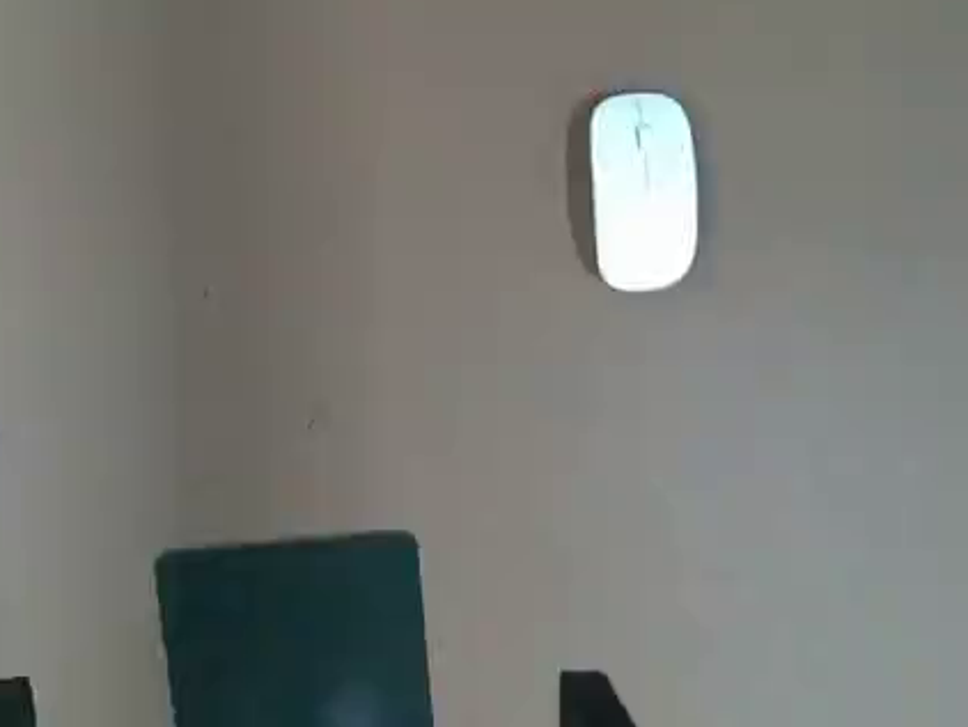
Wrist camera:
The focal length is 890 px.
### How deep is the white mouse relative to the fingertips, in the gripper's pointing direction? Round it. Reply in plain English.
About 0.36 m along the axis.

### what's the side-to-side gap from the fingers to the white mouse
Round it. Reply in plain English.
0.17 m right, roughly.

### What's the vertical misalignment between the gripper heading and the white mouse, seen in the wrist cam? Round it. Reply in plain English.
Should be 0.13 m up.

